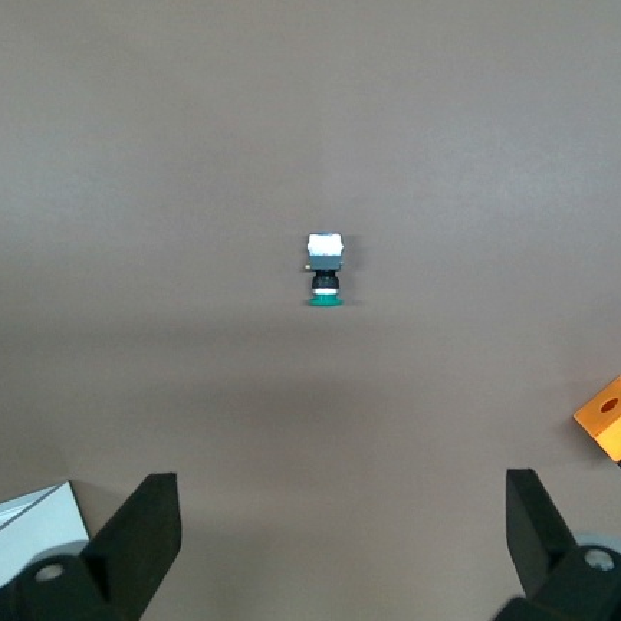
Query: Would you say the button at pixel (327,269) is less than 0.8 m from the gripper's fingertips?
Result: Yep
